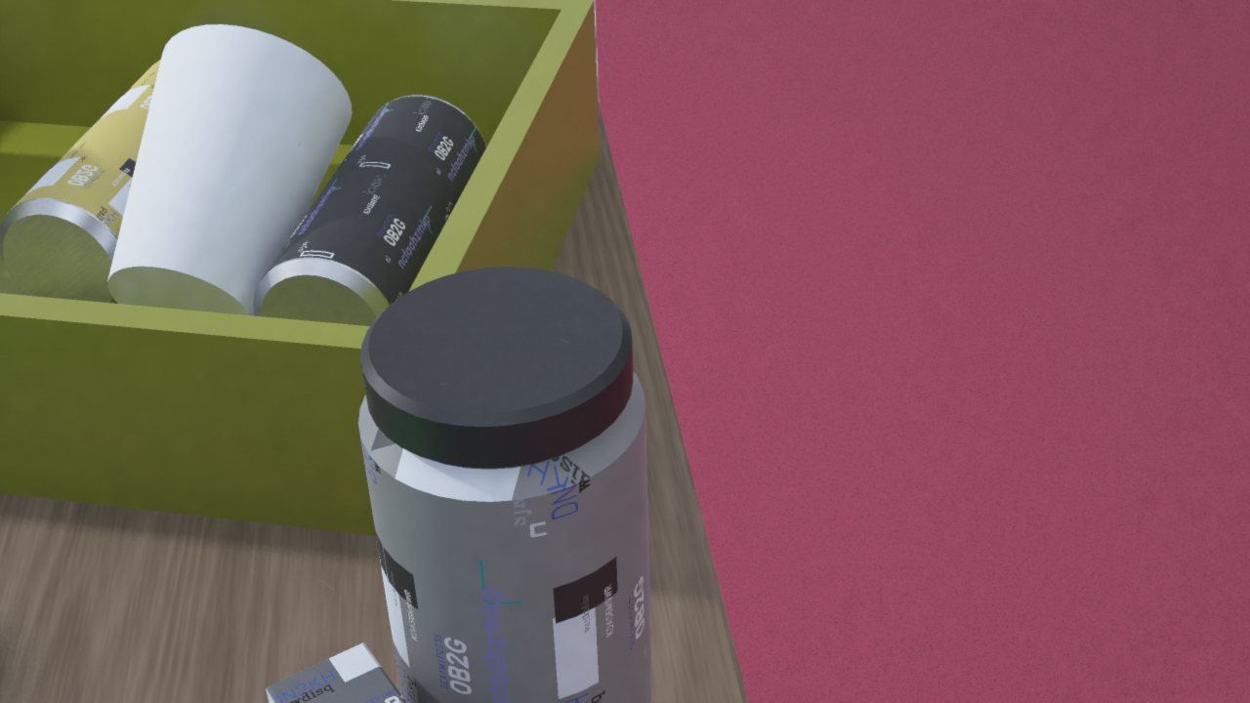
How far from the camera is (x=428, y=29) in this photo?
67.7cm

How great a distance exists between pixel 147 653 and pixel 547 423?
0.674 feet

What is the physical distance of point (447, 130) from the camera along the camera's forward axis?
626 millimetres

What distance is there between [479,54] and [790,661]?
2.828ft

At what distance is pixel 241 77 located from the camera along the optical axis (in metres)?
0.563

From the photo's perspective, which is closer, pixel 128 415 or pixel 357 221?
pixel 128 415

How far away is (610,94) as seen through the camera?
233.7 cm

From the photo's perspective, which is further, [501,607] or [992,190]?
[992,190]

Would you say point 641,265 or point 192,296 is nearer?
point 192,296

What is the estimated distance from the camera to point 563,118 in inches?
24.79

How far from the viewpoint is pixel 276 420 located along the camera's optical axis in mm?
486

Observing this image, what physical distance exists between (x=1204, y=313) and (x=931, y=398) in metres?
0.375

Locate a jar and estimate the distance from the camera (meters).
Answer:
(510,490), 0.330 meters

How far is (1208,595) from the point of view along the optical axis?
146.2 centimetres

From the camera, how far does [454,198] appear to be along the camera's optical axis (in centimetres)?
61.0

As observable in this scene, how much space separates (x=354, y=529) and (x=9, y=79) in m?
0.354

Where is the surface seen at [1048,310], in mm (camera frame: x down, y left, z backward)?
(-48, -499, -1847)

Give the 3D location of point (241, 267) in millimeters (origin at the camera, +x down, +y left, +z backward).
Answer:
(-30, 134, -549)
